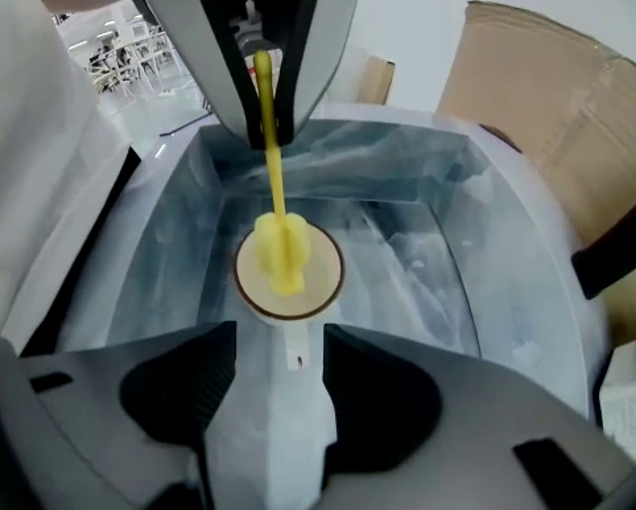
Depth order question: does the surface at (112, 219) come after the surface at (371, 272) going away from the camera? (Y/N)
N

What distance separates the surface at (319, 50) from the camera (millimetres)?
~57 millimetres

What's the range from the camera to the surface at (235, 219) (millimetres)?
~259 millimetres

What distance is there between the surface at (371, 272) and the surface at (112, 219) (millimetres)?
~277 millimetres

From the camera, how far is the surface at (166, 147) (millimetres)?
~150 millimetres

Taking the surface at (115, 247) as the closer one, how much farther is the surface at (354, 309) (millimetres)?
~135 millimetres

